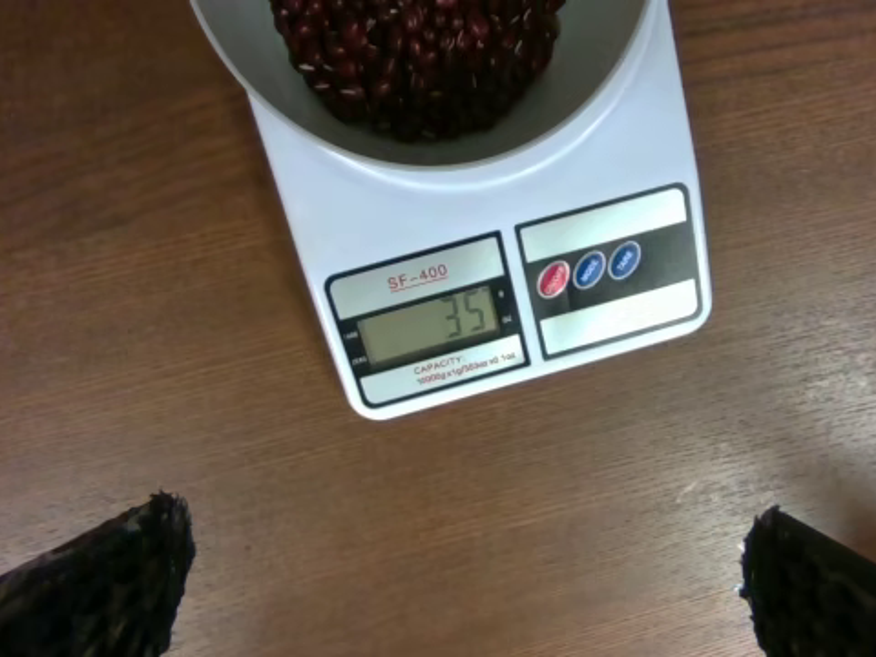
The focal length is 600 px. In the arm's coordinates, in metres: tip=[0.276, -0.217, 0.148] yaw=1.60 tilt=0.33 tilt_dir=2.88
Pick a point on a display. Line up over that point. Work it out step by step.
Display: pixel (455, 318)
Spot straight below the gripper: (441, 365)
Error right in the picture ~ 0.006 m
Error up in the picture ~ 0.019 m
Picture right, in the arm's axes = (cos(yaw), sin(yaw)) = (cos(1.60), sin(1.60)) = (-0.029, 1.000)
Picture up, in the arm's axes = (-sin(yaw), cos(yaw)) = (-1.000, -0.029)
Move = error right * picture right + error up * picture up = 0.006 * (-0.029, 1.000) + 0.019 * (-1.000, -0.029) = (-0.019, 0.005) m
Goal = tip + move = (0.276, -0.217) + (-0.019, 0.005) = (0.257, -0.212) m
Length of the move = sqrt((-0.019)**2 + 0.005**2) = 0.01965 m
Lined up before moving (within 0.02 m)? 0.01965 < 0.02, so yes
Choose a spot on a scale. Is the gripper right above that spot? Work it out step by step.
Scale: pixel (504, 263)
Spot straight below the gripper: (441, 365)
Error right in the picture ~ 0.023 m
Error up in the picture ~ 0.039 m
Picture right, in the arm's axes = (cos(yaw), sin(yaw)) = (cos(1.60), sin(1.60)) = (-0.029, 1.000)
Picture up, in the arm's axes = (-sin(yaw), cos(yaw)) = (-1.000, -0.029)
Move = error right * picture right + error up * picture up = 0.023 * (-0.029, 1.000) + 0.039 * (-1.000, -0.029) = (-0.040, 0.022) m
Goal = tip + move = (0.276, -0.217) + (-0.040, 0.022) = (0.236, -0.195) m
Length of the move = sqrt((-0.040)**2 + 0.022**2) = 0.046 m
Lined up (within 0.02 m)? 0.046 >= 0.02, so no
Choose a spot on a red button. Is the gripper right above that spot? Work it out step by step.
Red button: pixel (557, 272)
Spot straight below the gripper: (441, 365)
Error right in the picture ~ 0.044 m
Error up in the picture ~ 0.037 m
Picture right, in the arm's axes = (cos(yaw), sin(yaw)) = (cos(1.60), sin(1.60)) = (-0.029, 1.000)
Picture up, in the arm's axes = (-sin(yaw), cos(yaw)) = (-1.000, -0.029)
Move = error right * picture right + error up * picture up = 0.044 * (-0.029, 1.000) + 0.037 * (-1.000, -0.029) = (-0.038, 0.043) m
Goal = tip + move = (0.276, -0.217) + (-0.038, 0.043) = (0.238, -0.174) m
Length of the move = sqrt((-0.038)**2 + 0.043**2) = 0.057 m
Lined up (within 0.02 m)? 0.057 >= 0.02, so no
